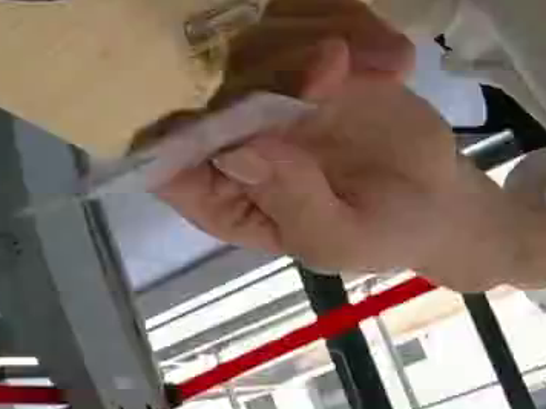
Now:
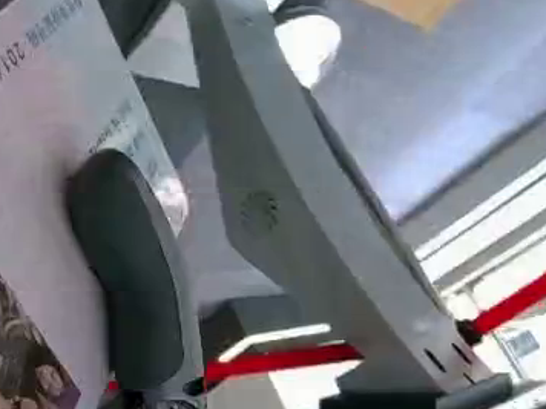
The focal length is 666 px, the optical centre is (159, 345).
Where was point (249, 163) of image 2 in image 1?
[3, 204]
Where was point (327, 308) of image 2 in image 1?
[47, 353]
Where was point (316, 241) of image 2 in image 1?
[46, 291]
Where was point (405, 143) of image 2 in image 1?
[172, 213]
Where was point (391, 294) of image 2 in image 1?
[102, 351]
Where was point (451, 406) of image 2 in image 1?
out of view
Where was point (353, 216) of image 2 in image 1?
[87, 275]
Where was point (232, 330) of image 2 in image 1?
out of view
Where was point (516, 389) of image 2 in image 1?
out of view
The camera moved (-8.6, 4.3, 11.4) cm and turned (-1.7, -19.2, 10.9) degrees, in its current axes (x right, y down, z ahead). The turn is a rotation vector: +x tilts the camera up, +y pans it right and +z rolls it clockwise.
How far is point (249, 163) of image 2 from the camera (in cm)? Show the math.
Same point in image 1: (3, 204)
Lens distortion: small
With the camera's turn undone = (3, 204) rotated by (1.7, 19.2, -10.9) degrees = (202, 198)
Disparity in x = 202 - 249 = -47 px
Pixels from centre = 202 - 159 = 43 px
Depth = (focal length * move right - pixels from centre * move ahead) / disparity = (666 * (-8.6) - 43 * 11.4) / (-47) = (-5727.6 - 490.2) / (-47) = -6217.8 / (-47) = 132.3 cm
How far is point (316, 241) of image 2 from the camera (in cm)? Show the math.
Same point in image 1: (46, 291)
Lens distortion: small
With the camera's turn undone = (46, 291) rotated by (1.7, 19.2, -10.9) degrees = (260, 272)
Disparity in x = 260 - 316 = -56 px
Pixels from centre = 260 - 159 = 101 px
Depth = (focal length * move right - pixels from centre * move ahead) / disparity = (666 * (-8.6) - 101 * 11.4) / (-56) = (-5727.6 - 1151.4) / (-56) = -6879 / (-56) = 122.8 cm
